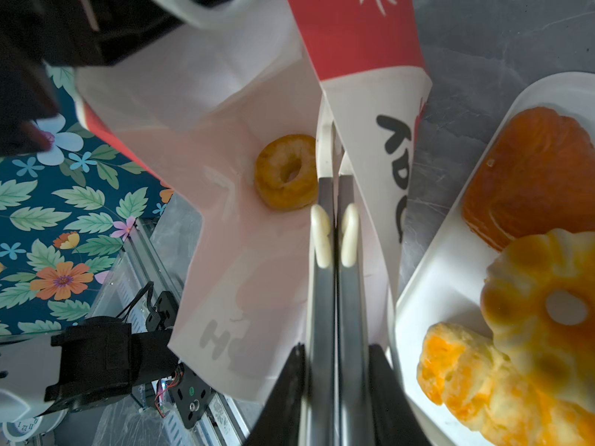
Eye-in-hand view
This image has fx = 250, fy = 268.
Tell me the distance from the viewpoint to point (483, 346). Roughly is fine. 16cm
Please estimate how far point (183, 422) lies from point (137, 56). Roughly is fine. 44cm
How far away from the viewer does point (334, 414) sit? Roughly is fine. 8cm
